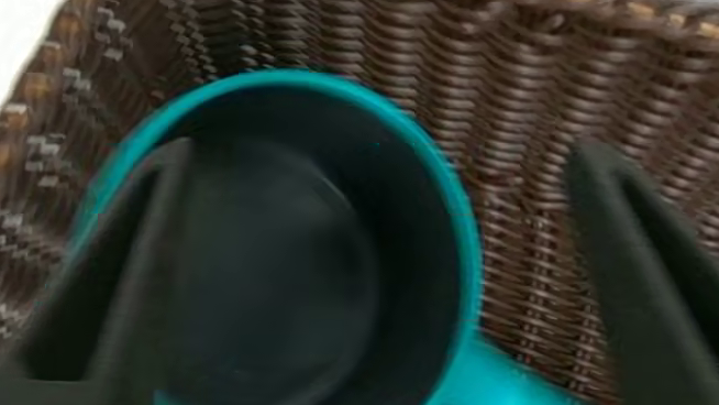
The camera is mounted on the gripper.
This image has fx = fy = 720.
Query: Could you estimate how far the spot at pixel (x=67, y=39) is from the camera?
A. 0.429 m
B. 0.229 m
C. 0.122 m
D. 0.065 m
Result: B
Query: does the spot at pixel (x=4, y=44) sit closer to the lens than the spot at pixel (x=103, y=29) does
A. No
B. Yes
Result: A
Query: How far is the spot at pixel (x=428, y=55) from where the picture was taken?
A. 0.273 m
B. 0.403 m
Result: A
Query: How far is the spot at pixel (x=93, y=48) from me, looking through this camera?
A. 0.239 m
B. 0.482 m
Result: A
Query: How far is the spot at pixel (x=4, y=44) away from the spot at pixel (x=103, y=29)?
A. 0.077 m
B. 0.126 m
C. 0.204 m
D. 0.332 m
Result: B
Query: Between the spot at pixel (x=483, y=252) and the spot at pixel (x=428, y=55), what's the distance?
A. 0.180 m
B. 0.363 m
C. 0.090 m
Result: C
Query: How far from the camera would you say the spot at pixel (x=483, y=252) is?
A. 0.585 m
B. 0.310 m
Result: B
